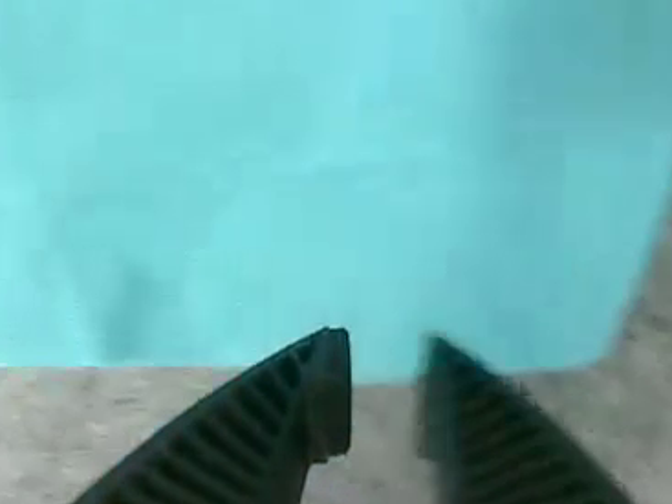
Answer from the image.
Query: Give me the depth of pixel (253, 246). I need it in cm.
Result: Approximately 22.0 cm
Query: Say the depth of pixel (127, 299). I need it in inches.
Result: Approximately 9.1 in
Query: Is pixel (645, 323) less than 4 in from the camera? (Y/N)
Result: N
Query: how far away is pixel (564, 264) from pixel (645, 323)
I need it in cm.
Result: Approximately 2.8 cm
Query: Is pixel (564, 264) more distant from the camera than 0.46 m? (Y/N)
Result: N
